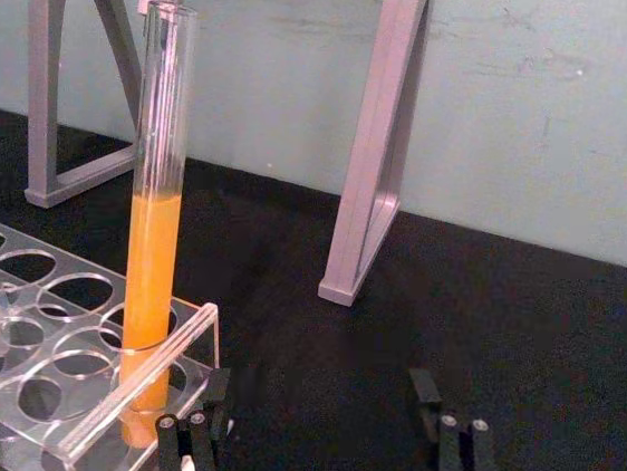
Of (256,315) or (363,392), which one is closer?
(363,392)

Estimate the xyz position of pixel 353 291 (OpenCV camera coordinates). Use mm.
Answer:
(27, 39, 306)

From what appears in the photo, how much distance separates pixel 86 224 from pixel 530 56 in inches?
15.35

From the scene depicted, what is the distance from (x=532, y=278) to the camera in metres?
0.366

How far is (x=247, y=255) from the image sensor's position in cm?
35.1

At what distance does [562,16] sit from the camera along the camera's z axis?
342 mm

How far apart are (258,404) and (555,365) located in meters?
0.189

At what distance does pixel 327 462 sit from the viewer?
0.681 feet

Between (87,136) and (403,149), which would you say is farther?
(87,136)

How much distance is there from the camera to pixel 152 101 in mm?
152

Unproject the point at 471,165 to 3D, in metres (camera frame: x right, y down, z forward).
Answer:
(0.146, -0.065, 0.413)

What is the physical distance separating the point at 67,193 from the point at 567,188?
1.473 ft

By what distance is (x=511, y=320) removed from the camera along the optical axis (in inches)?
12.37

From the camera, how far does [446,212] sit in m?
0.440

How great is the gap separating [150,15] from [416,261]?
0.283 m

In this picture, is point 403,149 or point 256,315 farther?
point 403,149

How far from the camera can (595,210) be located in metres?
0.394
